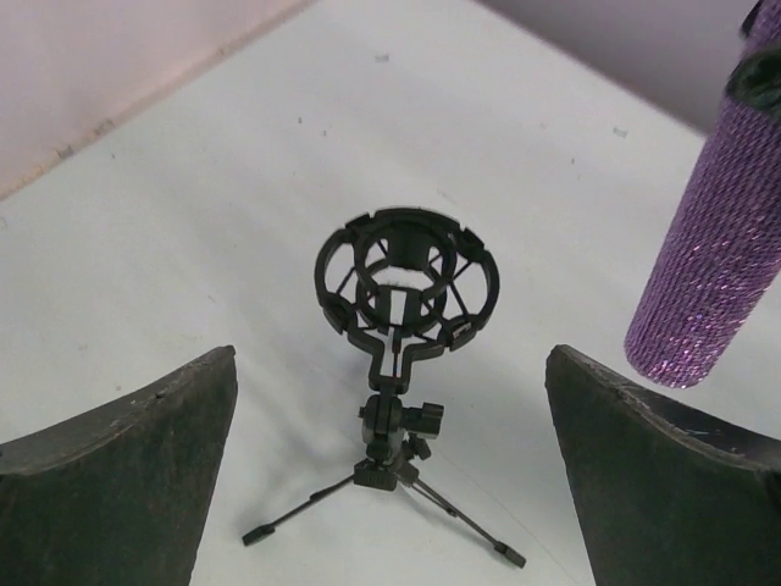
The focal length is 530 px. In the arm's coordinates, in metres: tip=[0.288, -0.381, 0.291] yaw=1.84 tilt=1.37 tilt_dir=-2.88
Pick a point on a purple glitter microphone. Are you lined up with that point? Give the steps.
Purple glitter microphone: at (768, 176)
Spot straight below the gripper: (393, 439)
Offset right in the image ≈ 0.110 m
Offset up in the image ≈ 0.048 m
Image right, in the arm's axes = (cos(yaw), sin(yaw)) = (cos(1.84), sin(1.84)) = (-0.266, 0.964)
Image up, in the arm's axes = (-sin(yaw), cos(yaw)) = (-0.964, -0.266)
Move = offset right × image right + offset up × image up = 0.110 × (-0.266, 0.964) + 0.048 × (-0.964, -0.266) = (-0.076, 0.093) m
Goal = tip + move = (0.288, -0.381) + (-0.076, 0.093) = (0.212, -0.288) m
Distance to move = √((-0.076)² + 0.093²) = 0.120 m
Lined up (within 0.02 m)? 0.120 ≥ 0.02, so no
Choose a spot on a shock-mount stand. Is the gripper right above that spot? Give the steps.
Shock-mount stand: at (409, 232)
Spot straight below the gripper: (393, 439)
Offset right in the image ≈ 0.009 m
Offset up in the image ≈ 0.116 m
Image right, in the arm's axes = (cos(yaw), sin(yaw)) = (cos(1.84), sin(1.84)) = (-0.266, 0.964)
Image up, in the arm's axes = (-sin(yaw), cos(yaw)) = (-0.964, -0.266)
Move = offset right × image right + offset up × image up = 0.009 × (-0.266, 0.964) + 0.116 × (-0.964, -0.266) = (-0.114, -0.022) m
Goal = tip + move = (0.288, -0.381) + (-0.114, -0.022) = (0.174, -0.403) m
Distance to move = √((-0.114)² + (-0.022)²) = 0.116 m
Lined up (within 0.02 m)? 0.116 ≥ 0.02, so no
